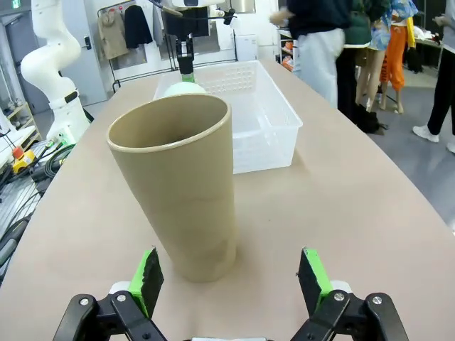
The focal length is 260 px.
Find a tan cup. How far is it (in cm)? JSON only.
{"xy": [171, 145], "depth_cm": 13.5}
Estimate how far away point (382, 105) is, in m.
2.391
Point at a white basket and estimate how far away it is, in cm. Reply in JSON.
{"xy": [237, 81], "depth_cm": 53.9}
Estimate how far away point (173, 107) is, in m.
0.202
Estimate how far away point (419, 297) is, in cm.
18.7
